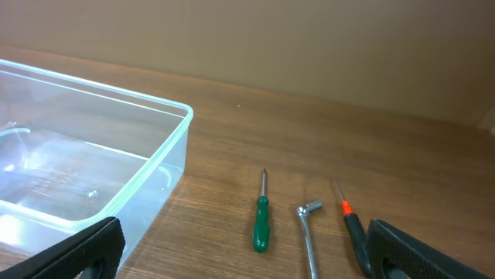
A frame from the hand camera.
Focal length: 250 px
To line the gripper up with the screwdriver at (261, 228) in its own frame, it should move 0.017 m right and 0.135 m down.
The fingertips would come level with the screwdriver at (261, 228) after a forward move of 0.140 m.
